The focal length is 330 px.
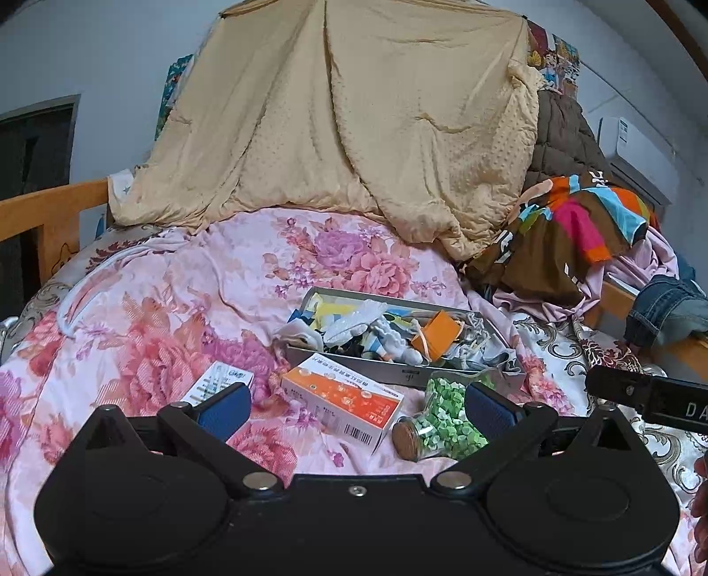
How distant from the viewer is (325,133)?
35.15 inches

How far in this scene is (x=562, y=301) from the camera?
23.65 inches

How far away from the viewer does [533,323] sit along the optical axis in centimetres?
63.9

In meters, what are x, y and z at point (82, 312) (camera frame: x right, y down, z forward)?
(-0.286, 0.006, 0.253)

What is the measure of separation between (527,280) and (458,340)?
0.956 ft

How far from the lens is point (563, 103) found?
0.770 meters

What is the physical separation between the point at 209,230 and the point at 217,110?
516mm

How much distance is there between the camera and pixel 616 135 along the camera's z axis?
1.115m

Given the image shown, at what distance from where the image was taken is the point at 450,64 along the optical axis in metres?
0.964

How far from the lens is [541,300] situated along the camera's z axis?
63.4 centimetres

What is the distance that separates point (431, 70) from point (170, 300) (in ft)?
3.758

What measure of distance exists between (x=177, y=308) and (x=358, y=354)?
25.7 cm

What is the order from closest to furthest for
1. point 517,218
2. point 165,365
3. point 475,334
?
point 165,365 → point 475,334 → point 517,218

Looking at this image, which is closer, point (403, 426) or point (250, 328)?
point (403, 426)

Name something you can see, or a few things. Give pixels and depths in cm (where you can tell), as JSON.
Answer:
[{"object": "floral quilt", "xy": [155, 310], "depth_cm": 36.6}, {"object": "wooden rail", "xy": [49, 208]}, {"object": "orange-and-white medicine box", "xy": [343, 401], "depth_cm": 34.4}, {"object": "small white-and-blue carton", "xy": [221, 381]}]

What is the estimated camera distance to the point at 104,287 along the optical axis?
303mm

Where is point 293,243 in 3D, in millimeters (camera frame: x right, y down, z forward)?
(-147, -142, 723)

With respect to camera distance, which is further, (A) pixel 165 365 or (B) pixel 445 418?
(B) pixel 445 418
